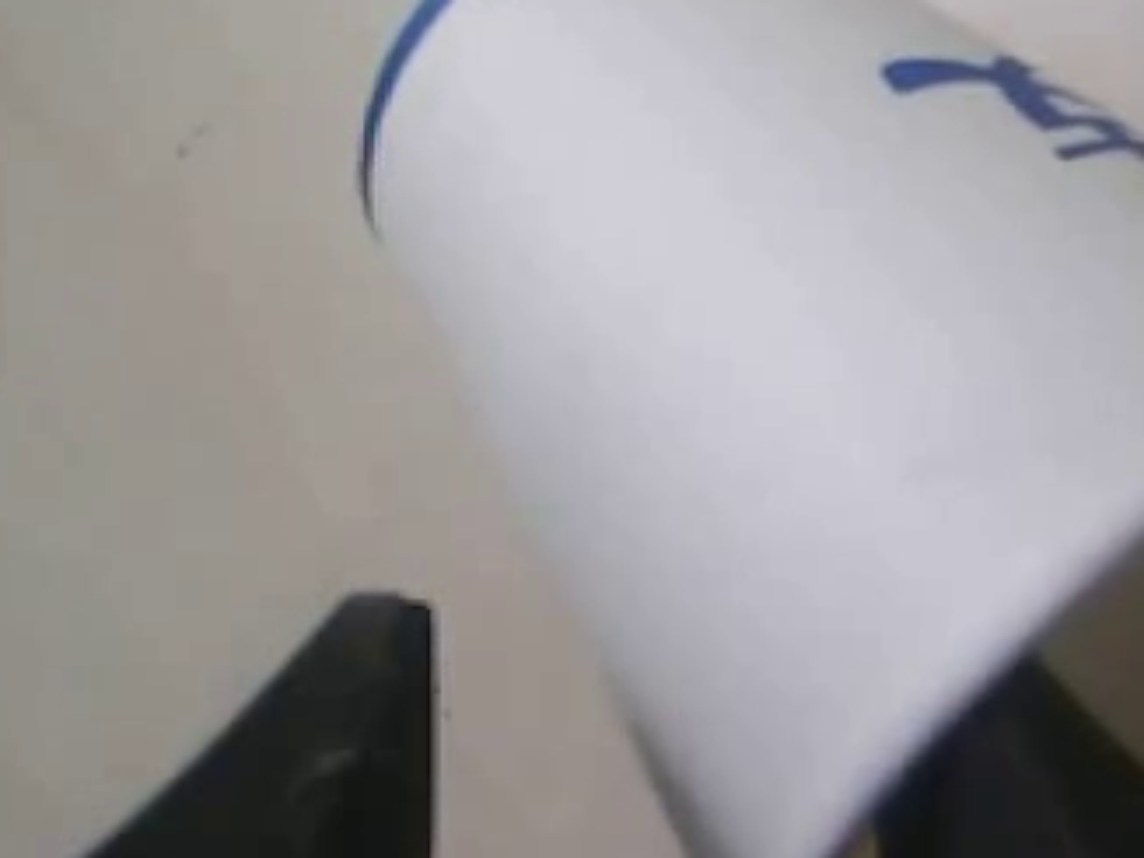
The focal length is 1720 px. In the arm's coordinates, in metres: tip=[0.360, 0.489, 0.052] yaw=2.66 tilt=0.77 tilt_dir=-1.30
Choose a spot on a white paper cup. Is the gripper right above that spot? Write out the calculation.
White paper cup: at (883, 379)
Where the gripper would land: (666, 715)
Error right in the picture ≈ 0.022 m
Error up in the picture ≈ 0.021 m
Picture right, in the arm's axes = (cos(yaw), sin(yaw)) = (cos(2.66), sin(2.66)) = (-0.886, 0.463)
Picture up, in the arm's axes = (-sin(yaw), cos(yaw)) = (-0.463, -0.886)
Move = error right × picture right + error up × picture up = 0.022 × (-0.886, 0.463) + 0.021 × (-0.463, -0.886) = (-0.029, -0.008) m
Goal = tip + move = (0.360, 0.489) + (-0.029, -0.008) = (0.331, 0.481) m
Distance to move = √((-0.029)² + (-0.008)²) = 0.030 m
Lined up (within 0.02 m)? 0.030 ≥ 0.02, so no
